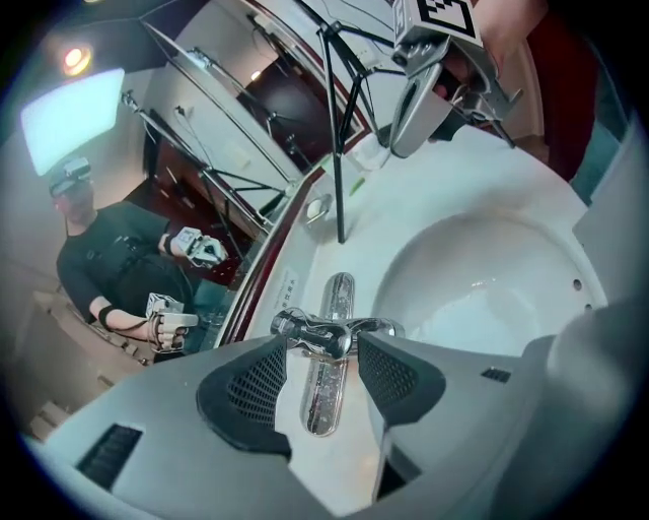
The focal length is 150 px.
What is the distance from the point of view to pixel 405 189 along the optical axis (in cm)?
34.7

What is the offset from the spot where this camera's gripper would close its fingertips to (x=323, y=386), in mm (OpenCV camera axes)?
(-5, 135, 75)

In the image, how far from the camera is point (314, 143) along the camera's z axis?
641mm

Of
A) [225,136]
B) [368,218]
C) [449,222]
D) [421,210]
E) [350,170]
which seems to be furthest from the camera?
[225,136]

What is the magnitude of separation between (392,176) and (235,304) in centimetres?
52.3

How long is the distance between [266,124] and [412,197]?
72.8 cm

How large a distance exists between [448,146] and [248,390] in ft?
2.239

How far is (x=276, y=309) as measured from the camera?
0.267 meters

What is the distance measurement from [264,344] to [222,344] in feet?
0.524

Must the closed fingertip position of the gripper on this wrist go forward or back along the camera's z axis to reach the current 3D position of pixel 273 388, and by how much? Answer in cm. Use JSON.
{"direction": "back", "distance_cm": 2.6}

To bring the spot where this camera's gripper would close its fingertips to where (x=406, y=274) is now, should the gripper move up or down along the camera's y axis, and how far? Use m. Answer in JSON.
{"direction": "up", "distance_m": 0.026}

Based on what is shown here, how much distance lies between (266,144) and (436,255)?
0.843 m

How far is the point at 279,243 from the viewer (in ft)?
1.019

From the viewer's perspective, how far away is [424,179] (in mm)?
326

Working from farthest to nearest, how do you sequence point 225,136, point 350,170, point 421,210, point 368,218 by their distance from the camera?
point 225,136
point 350,170
point 368,218
point 421,210

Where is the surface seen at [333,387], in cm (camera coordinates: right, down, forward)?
(1.5, 18.4, 17.8)

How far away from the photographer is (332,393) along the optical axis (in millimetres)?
173

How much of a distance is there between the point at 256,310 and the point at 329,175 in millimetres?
449

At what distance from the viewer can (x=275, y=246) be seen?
0.300m

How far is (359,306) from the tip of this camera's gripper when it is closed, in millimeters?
145

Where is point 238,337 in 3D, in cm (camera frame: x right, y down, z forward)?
(-12.4, 11.8, 19.5)

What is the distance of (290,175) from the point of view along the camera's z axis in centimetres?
73.8

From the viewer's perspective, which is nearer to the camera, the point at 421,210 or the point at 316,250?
the point at 421,210

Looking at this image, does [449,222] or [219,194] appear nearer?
[449,222]

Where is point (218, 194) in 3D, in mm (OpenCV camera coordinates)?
(-431, -264, 538)

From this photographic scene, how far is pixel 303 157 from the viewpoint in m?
0.686

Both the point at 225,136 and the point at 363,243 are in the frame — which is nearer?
the point at 363,243
